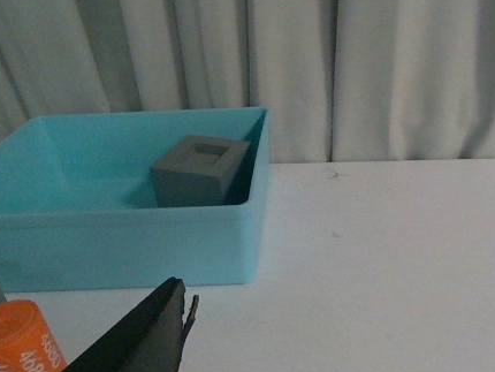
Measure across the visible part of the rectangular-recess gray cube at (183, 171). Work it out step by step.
Real span ≈ 9.7 cm
Edges: (151, 171), (237, 171)
Span in pixels = 237 - 151 = 86 px
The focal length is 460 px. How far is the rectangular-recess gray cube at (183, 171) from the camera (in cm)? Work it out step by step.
Depth = focal length * real span / span in pixels = 460 * 9.7 / 86 = 51.9 cm
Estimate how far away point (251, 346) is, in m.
0.410
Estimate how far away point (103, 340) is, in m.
0.078
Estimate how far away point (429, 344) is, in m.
0.407
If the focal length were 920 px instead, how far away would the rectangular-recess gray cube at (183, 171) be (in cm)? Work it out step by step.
Depth = focal length * real span / span in pixels = 920 * 9.7 / 86 = 103.8 cm
